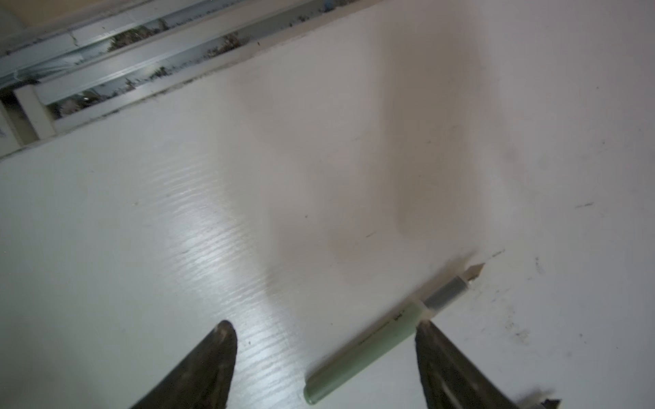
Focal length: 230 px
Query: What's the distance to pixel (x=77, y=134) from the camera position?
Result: Somewhere near 11.5 centimetres.
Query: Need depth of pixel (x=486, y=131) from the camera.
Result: Roughly 13.4 centimetres from the viewpoint.
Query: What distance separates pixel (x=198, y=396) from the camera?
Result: I'd say 6.8 centimetres.
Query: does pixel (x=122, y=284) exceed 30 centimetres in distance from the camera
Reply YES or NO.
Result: NO
